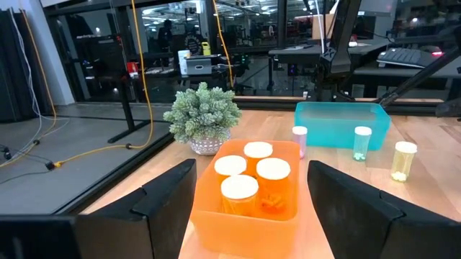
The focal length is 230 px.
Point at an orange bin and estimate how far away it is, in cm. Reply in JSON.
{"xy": [248, 237], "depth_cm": 25.1}
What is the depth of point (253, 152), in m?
0.369
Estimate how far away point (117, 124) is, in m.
3.441
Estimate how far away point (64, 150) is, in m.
2.721
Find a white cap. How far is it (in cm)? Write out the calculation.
Location: (239, 185)
Opposite edges: (221, 187), (258, 187)
Span in the image = 258 - 221 = 37 px
True span ~ 4.5 cm
Depth = focal length * true span / span in the image = 230 * 4.5 / 37 = 28.0 cm
